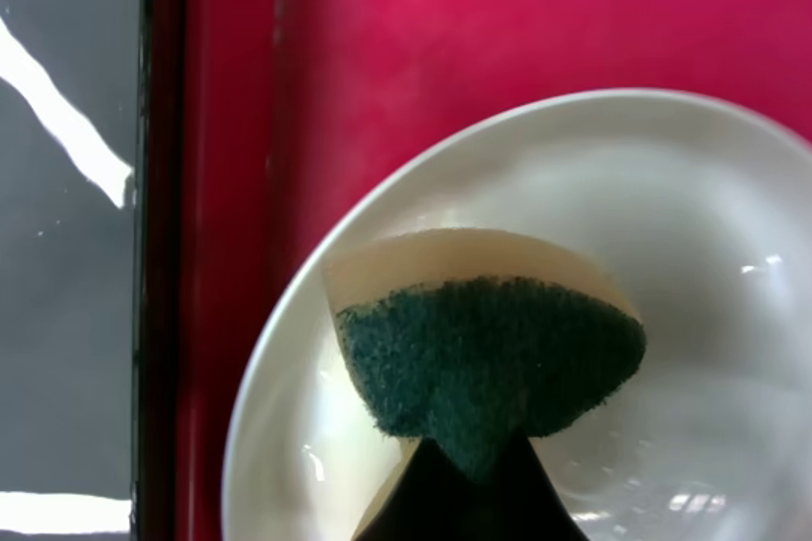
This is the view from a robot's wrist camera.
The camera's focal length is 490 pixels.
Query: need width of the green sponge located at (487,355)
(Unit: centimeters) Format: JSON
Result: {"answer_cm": 4.0}
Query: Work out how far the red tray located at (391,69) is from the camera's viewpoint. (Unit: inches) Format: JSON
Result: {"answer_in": 4.6}
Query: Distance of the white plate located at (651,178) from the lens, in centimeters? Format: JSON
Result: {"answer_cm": 12.8}
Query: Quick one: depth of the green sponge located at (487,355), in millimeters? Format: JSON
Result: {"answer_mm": 78}
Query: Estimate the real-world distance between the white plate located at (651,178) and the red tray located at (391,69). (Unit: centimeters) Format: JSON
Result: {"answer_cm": 7.1}
